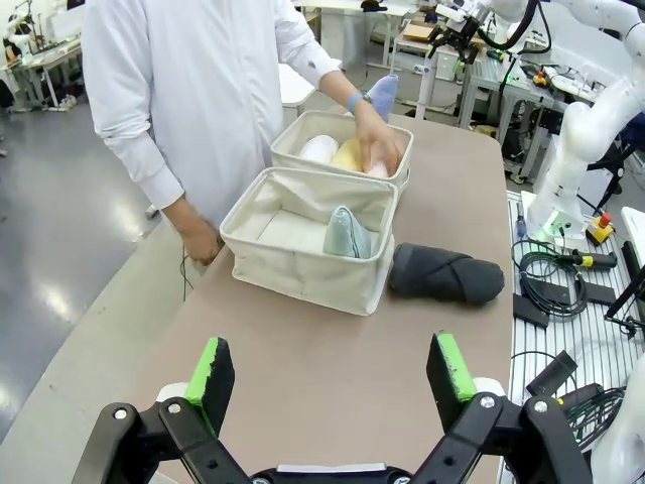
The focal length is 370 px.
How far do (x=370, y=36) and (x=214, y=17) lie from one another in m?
4.148

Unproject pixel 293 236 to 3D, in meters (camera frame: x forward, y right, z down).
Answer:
(0.754, -0.057, -0.022)

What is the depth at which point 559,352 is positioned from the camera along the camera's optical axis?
28.26 inches

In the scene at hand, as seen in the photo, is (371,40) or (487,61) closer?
(487,61)

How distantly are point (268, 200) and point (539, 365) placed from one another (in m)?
0.716

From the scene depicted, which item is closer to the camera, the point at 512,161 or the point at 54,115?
the point at 512,161

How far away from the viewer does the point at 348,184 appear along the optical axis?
70.2 cm

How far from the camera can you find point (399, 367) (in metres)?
0.562

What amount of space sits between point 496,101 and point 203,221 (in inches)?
101.51

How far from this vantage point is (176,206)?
0.730 m

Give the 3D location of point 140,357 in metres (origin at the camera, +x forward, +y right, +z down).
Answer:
(1.465, -0.820, 0.500)

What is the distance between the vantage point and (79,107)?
3.528 meters

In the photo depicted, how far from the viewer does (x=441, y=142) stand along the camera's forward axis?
1051 millimetres

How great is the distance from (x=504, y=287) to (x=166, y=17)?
83.6 cm

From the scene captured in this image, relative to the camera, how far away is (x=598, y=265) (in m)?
0.873

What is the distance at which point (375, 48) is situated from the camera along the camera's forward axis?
4345 millimetres

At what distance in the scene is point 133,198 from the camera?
227.3 cm

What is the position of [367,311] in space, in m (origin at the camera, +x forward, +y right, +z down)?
(0.623, 0.079, 0.111)

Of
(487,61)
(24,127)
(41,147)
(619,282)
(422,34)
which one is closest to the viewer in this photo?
(619,282)

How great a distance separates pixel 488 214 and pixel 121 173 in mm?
2612

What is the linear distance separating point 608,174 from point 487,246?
166.7 cm

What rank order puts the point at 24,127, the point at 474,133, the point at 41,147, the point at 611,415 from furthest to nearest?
1. the point at 24,127
2. the point at 41,147
3. the point at 474,133
4. the point at 611,415

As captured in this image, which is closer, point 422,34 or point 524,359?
point 524,359
